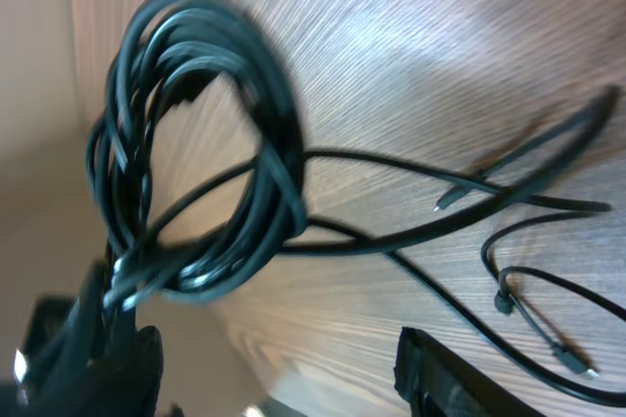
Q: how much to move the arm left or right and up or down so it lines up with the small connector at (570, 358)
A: 17.1 centimetres to the right and 10.4 centimetres down in the end effector's frame.
